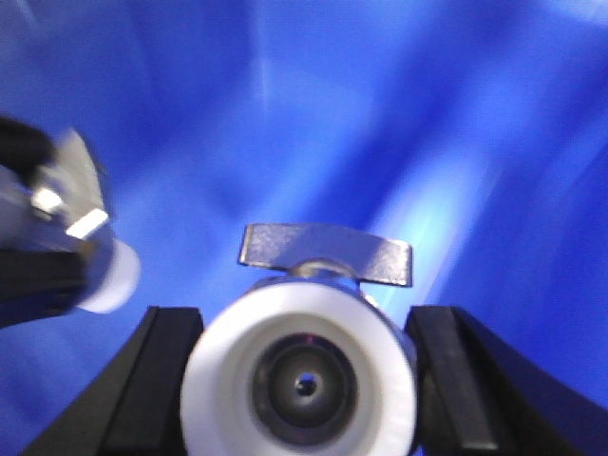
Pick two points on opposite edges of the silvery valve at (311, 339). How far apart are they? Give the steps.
Real size ≈ 4.0 cm
Edge pixels: (199, 339), (408, 339)
Size in pixels = 408 - 199 = 209 px
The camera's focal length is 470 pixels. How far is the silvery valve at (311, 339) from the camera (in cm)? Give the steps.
Depth = focal length · real size / size in pixels = 470 · 4.0 / 209 = 9.0 cm
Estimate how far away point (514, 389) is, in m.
0.07
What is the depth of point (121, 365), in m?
0.09
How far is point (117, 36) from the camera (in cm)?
31.4
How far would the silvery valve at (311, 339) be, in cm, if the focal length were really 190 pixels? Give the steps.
Depth = focal length · real size / size in pixels = 190 · 4.0 / 209 = 3.6 cm
